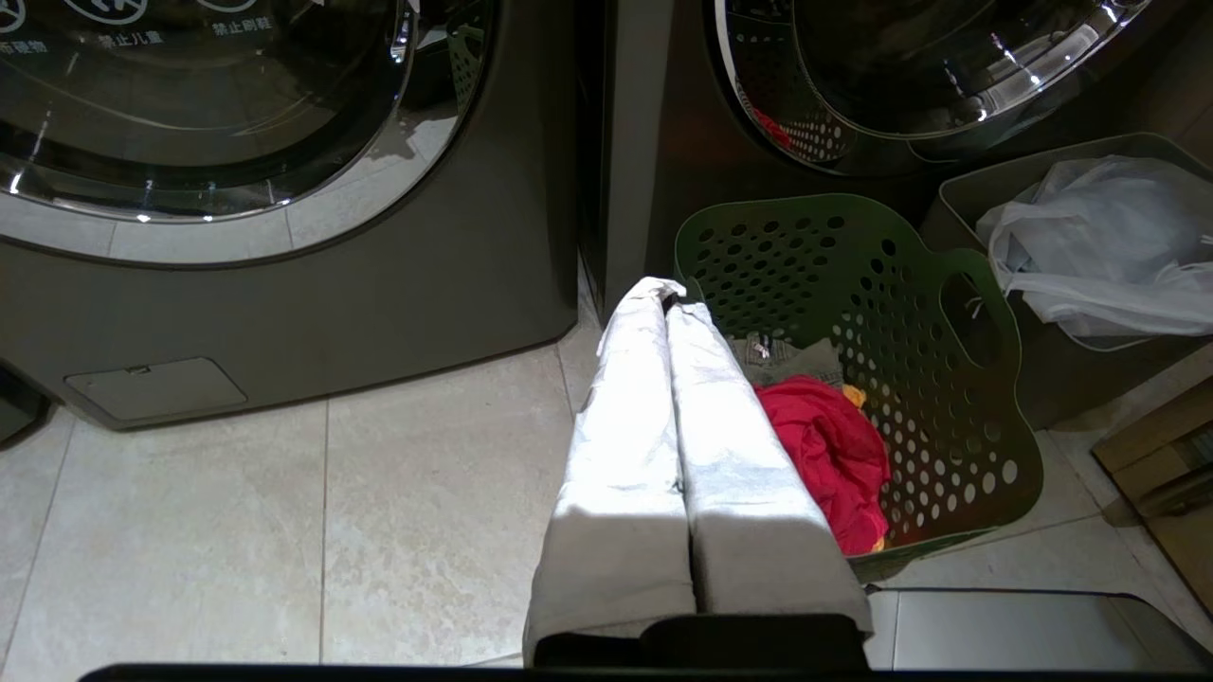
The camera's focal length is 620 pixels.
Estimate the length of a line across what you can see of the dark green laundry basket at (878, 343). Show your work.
Real span: about 38.4 cm
Edges: (788, 197), (992, 529)
Apparent span = sqrt((992 - 788)^2 + (529 - 197)^2) = 390 px
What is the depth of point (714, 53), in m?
0.559
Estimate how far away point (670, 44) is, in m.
0.549
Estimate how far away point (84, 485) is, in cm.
77.8
